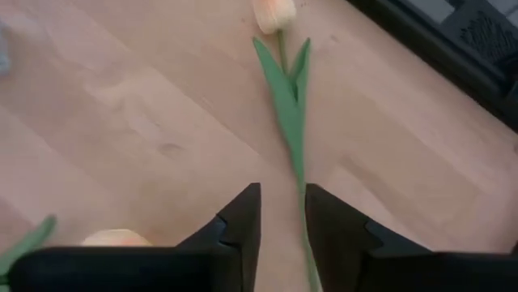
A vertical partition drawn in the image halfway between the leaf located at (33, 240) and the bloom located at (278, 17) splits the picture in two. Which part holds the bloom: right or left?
right
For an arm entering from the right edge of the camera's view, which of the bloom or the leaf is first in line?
the bloom
